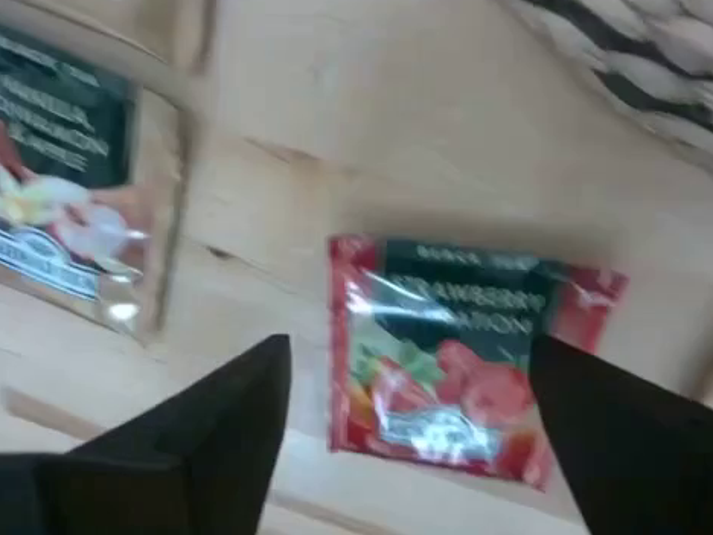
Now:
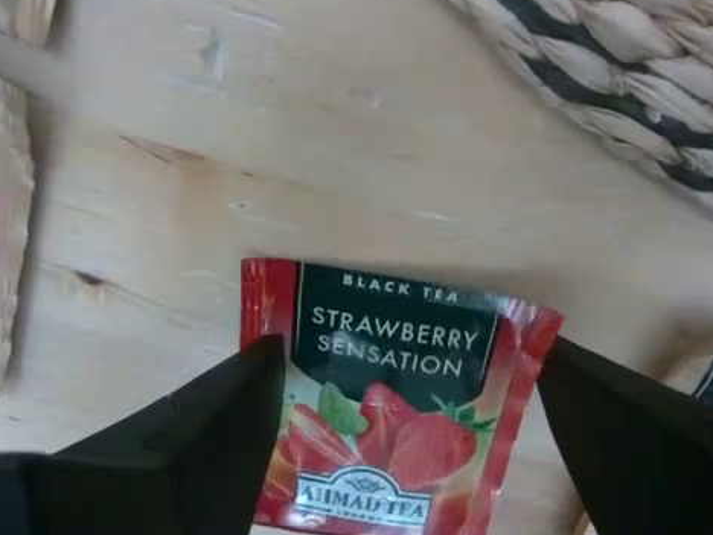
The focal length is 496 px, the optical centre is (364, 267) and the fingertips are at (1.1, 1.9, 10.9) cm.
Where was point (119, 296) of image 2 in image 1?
[241, 267]
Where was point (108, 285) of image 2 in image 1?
[234, 258]
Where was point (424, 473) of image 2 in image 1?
[494, 413]
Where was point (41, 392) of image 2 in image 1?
[181, 341]
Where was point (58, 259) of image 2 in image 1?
[197, 237]
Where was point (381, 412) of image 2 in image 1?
[455, 363]
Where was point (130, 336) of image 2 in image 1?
[248, 299]
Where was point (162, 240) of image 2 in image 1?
[276, 223]
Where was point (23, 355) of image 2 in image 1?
[168, 312]
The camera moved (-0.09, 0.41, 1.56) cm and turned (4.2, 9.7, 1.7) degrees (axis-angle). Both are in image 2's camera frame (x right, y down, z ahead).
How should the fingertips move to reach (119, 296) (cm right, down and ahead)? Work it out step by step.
Same point in image 1: (241, 267)
Lens distortion: small
Corrected for the turn = (241, 267) rotated by (-4.2, -9.7, -1.7) degrees = (147, 310)
Disparity in x = 147 − 119 = 28 px
Pixels from centre = 147 − 364 = -217 px
Depth = (focal length × move right − pixels from centre × move ahead) ÷ disparity = (496 × (-0.09) − (-217) × 1.56) ÷ 28 = (-44.64 − (-338.52)) ÷ 28 = 293.88 ÷ 28 = 10.5 cm
Right of the camera = (x − centre x) × depth ÷ focal length = (119 − 364) × 10.5 ÷ 496 = -5.2 cm
Down from the camera = (y − centre y) × depth ÷ focal length = (296 − 267) × 10.5 ÷ 496 = 0.6 cm
From the fingertips = (right, down, depth) − fingertips = (-5.2, 0.6, 10.5) − (1.1, 1.9, 10.9) = (-6.3, -1.3, -0.4) cm
If I closed now, would that point be between the fingertips? no
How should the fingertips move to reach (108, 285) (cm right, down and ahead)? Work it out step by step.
Same point in image 1: (234, 258)
Lens distortion: small
Corrected for the turn = (234, 258) rotated by (-4.2, -9.7, -1.7) degrees = (139, 300)
Disparity in x = 139 − 108 = 31 px
Pixels from centre = 139 − 364 = -225 px
Depth = (focal length × move right − pixels from centre × move ahead) ÷ disparity = (496 × (-0.09) − (-225) × 1.56) ÷ 31 = (-44.64 − (-351)) ÷ 31 = 306.36 ÷ 31 = 9.9 cm
Right of the camera = (x − centre x) × depth ÷ focal length = (108 − 364) × 9.9 ÷ 496 = -5.1 cm
Down from the camera = (y − centre y) × depth ÷ focal length = (285 − 267) × 9.9 ÷ 496 = 0.4 cm
From the fingertips = (right, down, depth) − fingertips = (-5.1, 0.4, 9.9) − (1.1, 1.9, 10.9) = (-6.2, -1.5, -1.0) cm
If I closed now, would that point be between the fingertips? no
